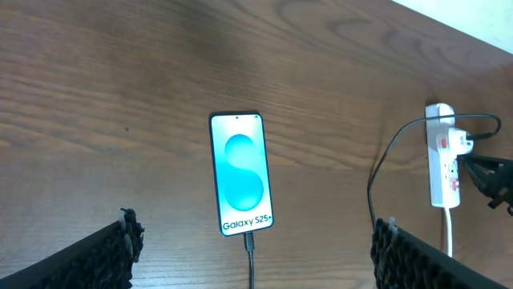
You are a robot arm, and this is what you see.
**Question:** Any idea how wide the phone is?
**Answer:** 7.4 cm

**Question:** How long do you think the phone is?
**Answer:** 15.9 cm

